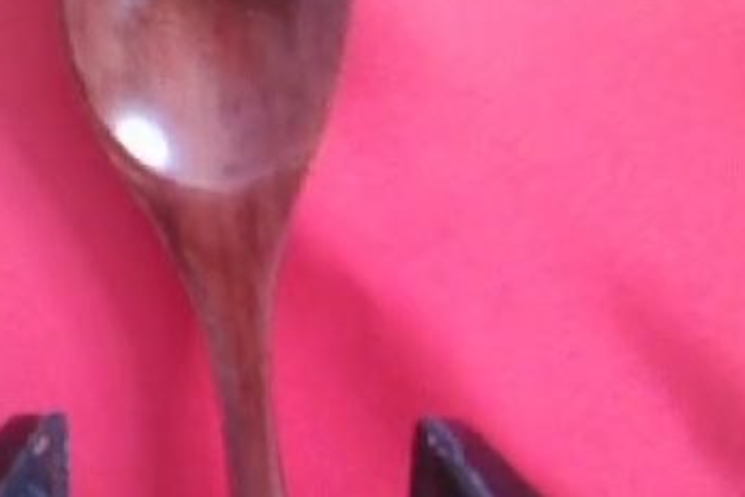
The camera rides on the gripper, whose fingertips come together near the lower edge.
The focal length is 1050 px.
Counting only the direction the gripper points, the spoon at pixel 215,26 is ahead of the jaw tips by 4.8 cm.
The gripper is lined up with the spoon at pixel 215,26 once it moves 0.5 cm left and 4.4 cm up.
